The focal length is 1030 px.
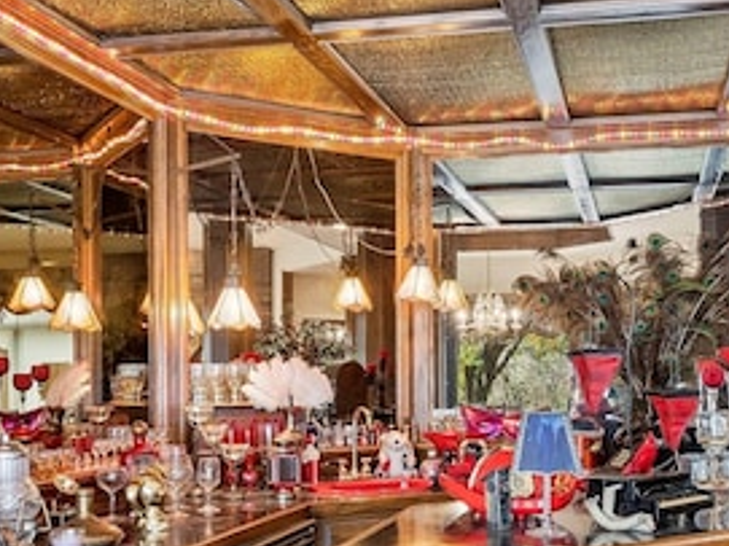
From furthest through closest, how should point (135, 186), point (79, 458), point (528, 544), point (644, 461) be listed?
point (135, 186), point (79, 458), point (644, 461), point (528, 544)

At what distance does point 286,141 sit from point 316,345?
0.81 metres

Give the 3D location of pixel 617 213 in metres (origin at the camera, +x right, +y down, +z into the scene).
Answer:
(1.10, -0.25, 4.44)

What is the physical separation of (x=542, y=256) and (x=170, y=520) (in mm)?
2337

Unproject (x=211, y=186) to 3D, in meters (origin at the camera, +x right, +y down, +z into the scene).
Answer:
(-0.55, -0.31, 3.89)

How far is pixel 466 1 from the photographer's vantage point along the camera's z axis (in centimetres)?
299

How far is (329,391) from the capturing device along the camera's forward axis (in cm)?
374

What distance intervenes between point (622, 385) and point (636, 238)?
2.14ft

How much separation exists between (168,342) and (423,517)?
1.81 metres

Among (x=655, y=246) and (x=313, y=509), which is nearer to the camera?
(x=313, y=509)

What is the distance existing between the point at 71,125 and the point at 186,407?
106 centimetres

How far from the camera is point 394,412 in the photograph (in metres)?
4.30

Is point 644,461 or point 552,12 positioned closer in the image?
point 644,461

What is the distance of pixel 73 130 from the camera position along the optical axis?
3247 millimetres

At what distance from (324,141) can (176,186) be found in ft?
2.49

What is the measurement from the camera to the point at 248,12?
3.07 m

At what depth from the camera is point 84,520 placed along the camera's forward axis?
230cm

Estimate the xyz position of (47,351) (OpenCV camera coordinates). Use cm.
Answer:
(-87, 22, 290)

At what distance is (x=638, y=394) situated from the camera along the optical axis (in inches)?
171

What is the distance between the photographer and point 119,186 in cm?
347

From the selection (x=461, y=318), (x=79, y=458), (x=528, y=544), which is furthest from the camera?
(x=461, y=318)

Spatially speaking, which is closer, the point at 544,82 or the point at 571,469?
the point at 571,469

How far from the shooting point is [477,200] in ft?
14.7
